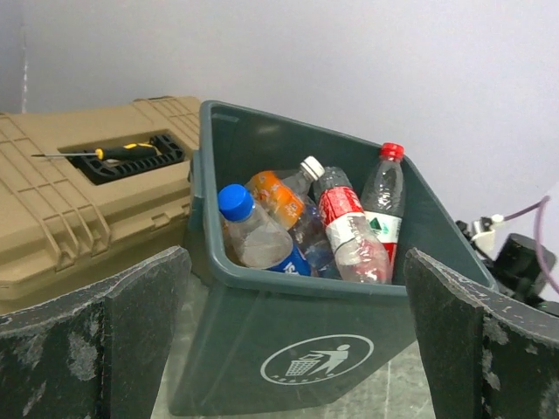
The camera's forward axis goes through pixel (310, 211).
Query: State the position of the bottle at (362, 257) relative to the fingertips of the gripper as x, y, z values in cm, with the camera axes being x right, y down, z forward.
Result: 6.6, 3.7, 29.5
